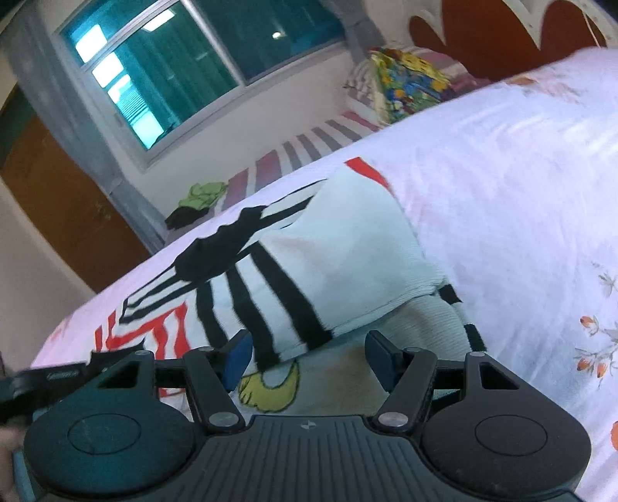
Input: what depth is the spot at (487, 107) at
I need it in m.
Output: Looks like 0.313 metres.
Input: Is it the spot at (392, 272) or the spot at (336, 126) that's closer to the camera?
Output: Closer: the spot at (392, 272)
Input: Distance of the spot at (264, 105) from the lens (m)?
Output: About 1.572 metres from the camera.
